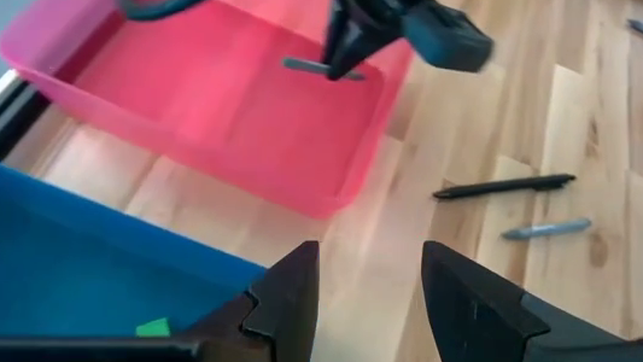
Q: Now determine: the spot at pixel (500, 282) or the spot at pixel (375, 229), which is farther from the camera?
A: The spot at pixel (375, 229), by depth.
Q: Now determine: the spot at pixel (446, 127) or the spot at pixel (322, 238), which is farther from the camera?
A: The spot at pixel (446, 127), by depth.
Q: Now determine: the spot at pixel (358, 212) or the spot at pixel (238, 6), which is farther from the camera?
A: The spot at pixel (238, 6), by depth.
